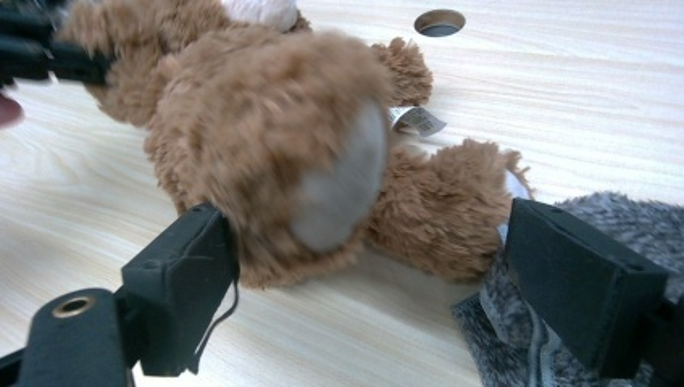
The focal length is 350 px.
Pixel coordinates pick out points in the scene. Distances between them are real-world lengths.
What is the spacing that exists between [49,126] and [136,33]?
0.841 feet

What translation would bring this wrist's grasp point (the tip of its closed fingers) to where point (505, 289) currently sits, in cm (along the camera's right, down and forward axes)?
(6.6, 3.7, 4.6)

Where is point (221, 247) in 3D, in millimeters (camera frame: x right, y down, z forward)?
(-30, 14, 87)

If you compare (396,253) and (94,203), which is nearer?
(396,253)

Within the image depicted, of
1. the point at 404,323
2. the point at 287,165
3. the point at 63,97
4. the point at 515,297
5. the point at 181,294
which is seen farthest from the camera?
the point at 63,97

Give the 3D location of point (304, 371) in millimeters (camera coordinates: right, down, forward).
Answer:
(-20, 98, 192)

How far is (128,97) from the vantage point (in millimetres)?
210

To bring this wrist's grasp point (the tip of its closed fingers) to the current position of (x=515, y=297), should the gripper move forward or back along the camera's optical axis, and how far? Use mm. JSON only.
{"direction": "forward", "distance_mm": 43}

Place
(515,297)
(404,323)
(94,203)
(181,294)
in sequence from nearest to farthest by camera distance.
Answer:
1. (181,294)
2. (515,297)
3. (404,323)
4. (94,203)

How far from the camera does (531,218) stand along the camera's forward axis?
0.084 meters

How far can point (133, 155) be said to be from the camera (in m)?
0.319

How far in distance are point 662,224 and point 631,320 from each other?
10.1 cm

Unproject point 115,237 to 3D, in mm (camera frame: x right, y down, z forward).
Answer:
(-174, 35, 269)

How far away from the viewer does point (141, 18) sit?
200 mm

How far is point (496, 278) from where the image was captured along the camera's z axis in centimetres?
16.3

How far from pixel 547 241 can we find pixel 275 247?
0.218 feet

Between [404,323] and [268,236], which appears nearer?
[268,236]

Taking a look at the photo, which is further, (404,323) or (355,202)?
(404,323)

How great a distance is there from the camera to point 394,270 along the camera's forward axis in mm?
215

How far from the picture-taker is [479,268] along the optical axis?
0.587 feet

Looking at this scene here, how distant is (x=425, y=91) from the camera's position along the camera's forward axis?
0.857ft

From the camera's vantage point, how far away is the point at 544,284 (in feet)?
0.261

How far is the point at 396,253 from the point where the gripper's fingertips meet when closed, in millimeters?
99

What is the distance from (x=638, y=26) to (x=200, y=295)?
0.395 metres

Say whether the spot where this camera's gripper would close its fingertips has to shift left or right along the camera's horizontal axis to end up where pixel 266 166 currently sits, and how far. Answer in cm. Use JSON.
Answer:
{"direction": "left", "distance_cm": 2.7}

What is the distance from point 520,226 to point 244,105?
0.255 feet

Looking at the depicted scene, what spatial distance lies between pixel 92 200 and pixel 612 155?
0.399 meters
